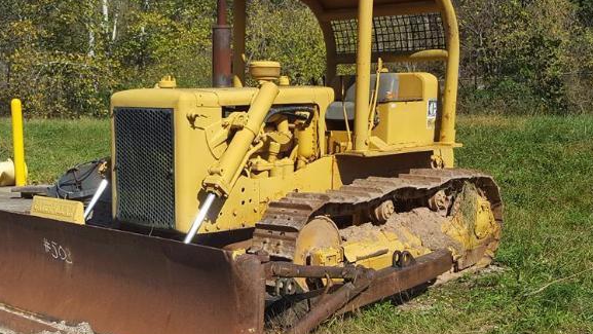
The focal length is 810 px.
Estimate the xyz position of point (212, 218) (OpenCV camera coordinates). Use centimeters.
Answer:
(-57, 35, 545)

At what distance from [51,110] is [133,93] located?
18949mm

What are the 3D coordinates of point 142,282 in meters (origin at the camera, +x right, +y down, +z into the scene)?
(-0.95, 0.71, 4.91)

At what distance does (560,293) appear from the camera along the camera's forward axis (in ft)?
20.2

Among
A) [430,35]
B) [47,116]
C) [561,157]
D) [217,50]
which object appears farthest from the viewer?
[47,116]

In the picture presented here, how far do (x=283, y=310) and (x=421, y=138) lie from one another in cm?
228

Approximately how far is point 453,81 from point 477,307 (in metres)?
2.07

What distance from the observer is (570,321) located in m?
5.60

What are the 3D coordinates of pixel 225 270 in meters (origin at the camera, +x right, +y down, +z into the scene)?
(-0.39, 0.57, 4.45)

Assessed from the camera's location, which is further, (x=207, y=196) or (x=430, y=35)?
(x=430, y=35)

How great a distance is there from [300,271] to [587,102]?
1350 centimetres

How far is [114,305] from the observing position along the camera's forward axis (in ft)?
16.5

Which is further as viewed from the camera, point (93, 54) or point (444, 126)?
point (93, 54)

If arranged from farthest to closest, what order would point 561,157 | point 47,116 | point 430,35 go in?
point 47,116, point 561,157, point 430,35

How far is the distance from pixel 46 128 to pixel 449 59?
12.8 m

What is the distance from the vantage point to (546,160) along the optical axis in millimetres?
11317

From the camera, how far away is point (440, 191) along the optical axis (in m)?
6.82

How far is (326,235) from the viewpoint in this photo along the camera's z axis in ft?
18.4

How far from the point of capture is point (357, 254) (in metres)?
5.78

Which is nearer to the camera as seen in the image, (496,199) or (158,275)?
(158,275)

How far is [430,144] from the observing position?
7010 mm

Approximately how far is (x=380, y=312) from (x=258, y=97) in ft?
5.62

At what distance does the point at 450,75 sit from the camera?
704 centimetres
